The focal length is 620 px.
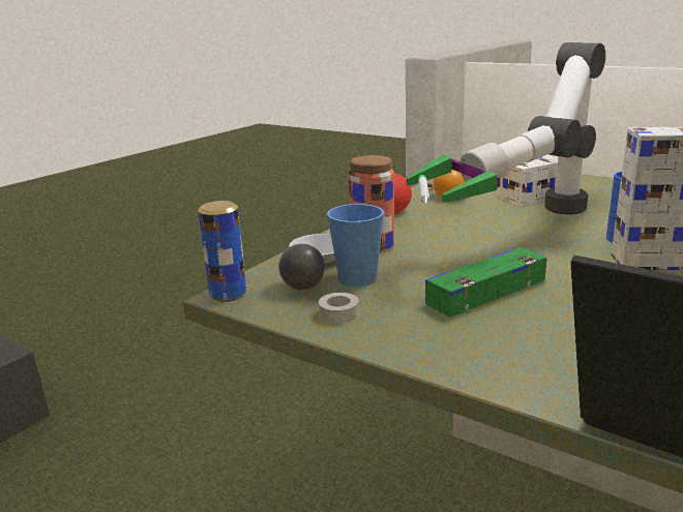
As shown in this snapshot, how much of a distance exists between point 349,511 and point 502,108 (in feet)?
3.648

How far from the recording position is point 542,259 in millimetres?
885

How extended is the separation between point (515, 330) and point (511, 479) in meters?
1.136

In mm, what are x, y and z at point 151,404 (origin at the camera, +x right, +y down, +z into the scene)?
(-647, 508, 2151)

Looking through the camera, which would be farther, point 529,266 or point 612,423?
point 529,266

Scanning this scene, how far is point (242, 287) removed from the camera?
887 millimetres

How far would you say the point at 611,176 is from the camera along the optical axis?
1.395 metres

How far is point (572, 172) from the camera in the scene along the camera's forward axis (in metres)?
1.152

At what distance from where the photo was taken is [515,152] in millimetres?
931

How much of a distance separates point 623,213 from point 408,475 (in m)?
1.121

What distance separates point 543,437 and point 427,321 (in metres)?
0.232

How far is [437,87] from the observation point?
1926mm

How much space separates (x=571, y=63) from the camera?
1.067 meters

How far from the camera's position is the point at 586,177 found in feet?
4.604

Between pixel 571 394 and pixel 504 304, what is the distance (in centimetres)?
21.1

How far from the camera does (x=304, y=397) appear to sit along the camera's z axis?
214.9cm

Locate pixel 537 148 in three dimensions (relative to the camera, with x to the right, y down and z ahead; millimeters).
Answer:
(301, -165, 949)

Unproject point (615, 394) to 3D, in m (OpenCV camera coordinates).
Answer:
(0.240, 0.122, 0.541)

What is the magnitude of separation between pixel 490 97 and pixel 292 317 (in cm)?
91.8
